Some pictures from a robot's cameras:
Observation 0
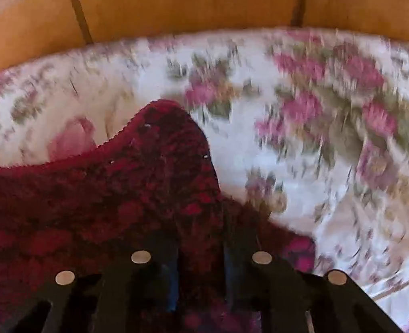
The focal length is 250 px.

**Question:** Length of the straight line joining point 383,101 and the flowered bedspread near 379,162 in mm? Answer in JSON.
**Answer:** {"value_mm": 111}

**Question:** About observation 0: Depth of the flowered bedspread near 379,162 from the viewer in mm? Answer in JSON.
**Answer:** {"value_mm": 209}

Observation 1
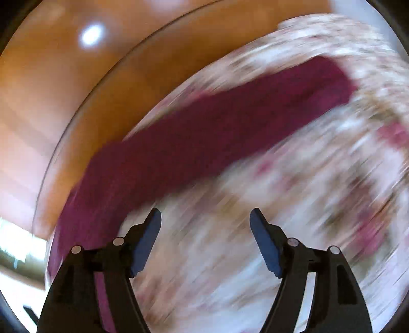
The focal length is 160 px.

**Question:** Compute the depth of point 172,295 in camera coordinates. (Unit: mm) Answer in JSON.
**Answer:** {"value_mm": 137}

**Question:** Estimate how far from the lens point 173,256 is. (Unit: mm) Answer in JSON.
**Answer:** {"value_mm": 165}

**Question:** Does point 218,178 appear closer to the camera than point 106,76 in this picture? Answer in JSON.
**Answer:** {"value": true}

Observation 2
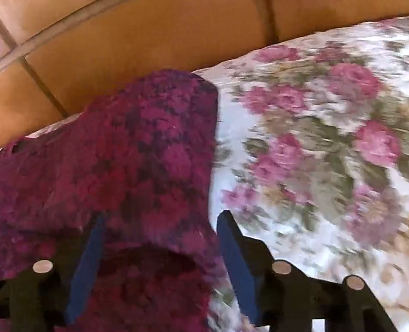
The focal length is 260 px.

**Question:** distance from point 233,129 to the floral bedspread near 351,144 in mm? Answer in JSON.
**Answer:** {"value_mm": 132}

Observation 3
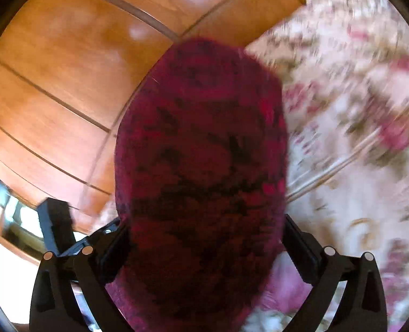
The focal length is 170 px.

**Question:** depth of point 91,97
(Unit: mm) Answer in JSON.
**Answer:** {"value_mm": 463}

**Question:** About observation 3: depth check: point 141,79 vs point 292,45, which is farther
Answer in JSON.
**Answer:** {"value": "point 141,79"}

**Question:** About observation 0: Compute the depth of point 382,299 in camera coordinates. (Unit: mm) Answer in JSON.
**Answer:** {"value_mm": 131}

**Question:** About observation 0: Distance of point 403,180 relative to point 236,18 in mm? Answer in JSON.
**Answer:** {"value_mm": 365}

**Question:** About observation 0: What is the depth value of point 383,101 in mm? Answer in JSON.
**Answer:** {"value_mm": 257}

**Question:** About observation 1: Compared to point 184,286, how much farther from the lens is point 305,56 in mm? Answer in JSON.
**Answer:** {"value_mm": 67}

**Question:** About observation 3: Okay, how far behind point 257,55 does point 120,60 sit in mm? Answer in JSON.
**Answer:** {"value_mm": 128}

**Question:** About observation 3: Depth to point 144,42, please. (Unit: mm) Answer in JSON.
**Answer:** {"value_mm": 375}

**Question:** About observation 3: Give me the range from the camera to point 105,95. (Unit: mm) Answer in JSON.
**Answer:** {"value_mm": 470}

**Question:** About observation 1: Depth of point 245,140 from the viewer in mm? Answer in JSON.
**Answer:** {"value_mm": 197}

